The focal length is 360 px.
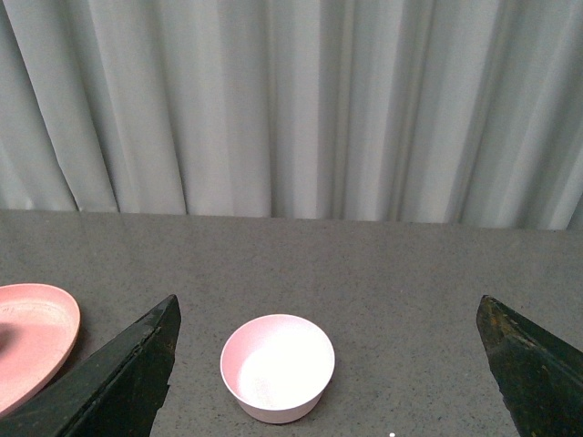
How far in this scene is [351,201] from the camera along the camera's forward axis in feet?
2.436

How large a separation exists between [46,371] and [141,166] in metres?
0.399

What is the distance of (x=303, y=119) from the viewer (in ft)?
2.105

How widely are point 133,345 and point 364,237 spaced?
621 mm

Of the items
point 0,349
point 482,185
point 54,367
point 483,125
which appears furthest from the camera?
point 482,185

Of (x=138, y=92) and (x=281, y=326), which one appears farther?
(x=138, y=92)

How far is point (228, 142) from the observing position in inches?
25.84

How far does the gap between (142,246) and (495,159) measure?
67.3 centimetres

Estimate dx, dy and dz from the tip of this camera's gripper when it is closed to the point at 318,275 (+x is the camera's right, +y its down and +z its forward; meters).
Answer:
(0.034, 0.061, 0.475)

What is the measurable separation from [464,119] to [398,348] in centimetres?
41.3

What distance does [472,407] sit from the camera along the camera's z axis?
1.248 feet

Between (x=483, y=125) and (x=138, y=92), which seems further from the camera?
(x=483, y=125)

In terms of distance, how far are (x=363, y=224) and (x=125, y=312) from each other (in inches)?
17.50

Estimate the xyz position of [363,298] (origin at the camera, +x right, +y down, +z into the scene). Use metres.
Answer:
(0.105, 0.110, 0.529)

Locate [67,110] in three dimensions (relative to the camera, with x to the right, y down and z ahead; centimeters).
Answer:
(-39.2, -19.7, 62.9)

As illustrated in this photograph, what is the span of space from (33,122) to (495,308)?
795mm

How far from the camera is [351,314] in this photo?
1.643ft

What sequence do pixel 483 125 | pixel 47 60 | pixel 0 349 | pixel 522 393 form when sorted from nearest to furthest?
1. pixel 522 393
2. pixel 0 349
3. pixel 47 60
4. pixel 483 125

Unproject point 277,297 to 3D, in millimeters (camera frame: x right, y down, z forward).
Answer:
(-21, 109, 532)

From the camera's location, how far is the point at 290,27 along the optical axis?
1.879ft

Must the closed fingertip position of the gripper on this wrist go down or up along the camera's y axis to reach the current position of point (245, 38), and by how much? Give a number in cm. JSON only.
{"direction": "up", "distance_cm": 31.3}

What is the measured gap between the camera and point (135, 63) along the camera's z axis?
58.4 centimetres

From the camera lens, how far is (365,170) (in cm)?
69.8

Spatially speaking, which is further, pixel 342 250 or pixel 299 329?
pixel 342 250

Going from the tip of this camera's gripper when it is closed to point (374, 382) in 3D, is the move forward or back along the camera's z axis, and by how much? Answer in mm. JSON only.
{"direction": "forward", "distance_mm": 308}

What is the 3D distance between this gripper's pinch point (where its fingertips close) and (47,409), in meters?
0.064

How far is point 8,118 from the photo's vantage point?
0.645m
